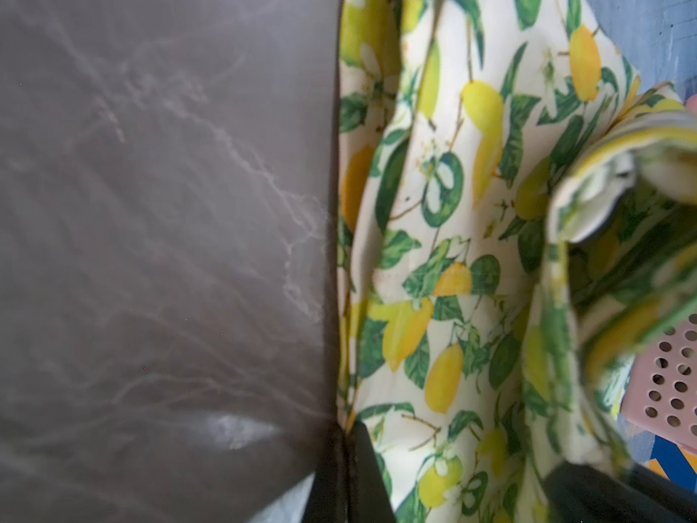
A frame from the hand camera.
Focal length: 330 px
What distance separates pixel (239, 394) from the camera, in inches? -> Around 3.1 in
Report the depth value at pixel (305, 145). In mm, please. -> Around 79 mm
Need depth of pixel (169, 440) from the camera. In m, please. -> Around 0.071 m
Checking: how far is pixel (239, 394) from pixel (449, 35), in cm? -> Around 9.3 cm
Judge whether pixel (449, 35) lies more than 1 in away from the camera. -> Yes
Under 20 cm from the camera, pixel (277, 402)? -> Yes
